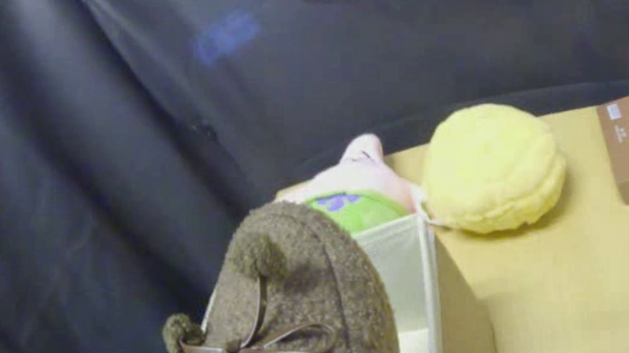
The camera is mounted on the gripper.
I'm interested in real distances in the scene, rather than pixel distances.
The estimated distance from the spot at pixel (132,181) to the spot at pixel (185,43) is 33 centimeters.
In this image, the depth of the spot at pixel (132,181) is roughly 76 centimeters.
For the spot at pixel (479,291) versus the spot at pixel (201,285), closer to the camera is the spot at pixel (479,291).
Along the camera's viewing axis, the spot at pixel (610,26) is 48 centimeters out.
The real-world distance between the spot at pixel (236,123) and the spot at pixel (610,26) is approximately 74 centimeters.
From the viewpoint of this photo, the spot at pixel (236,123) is 83 centimeters away.
